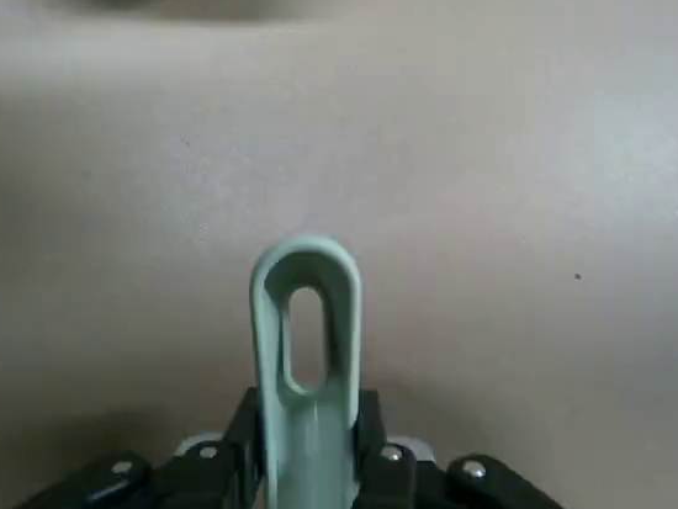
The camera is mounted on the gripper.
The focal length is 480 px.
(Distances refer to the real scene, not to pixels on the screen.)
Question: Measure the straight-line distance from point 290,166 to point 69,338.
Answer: About 14.6 cm, straight-line.

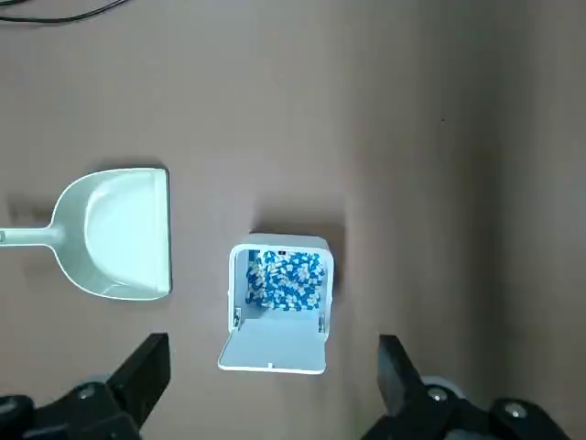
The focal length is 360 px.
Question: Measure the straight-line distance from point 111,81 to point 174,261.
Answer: About 32.6 cm, straight-line.

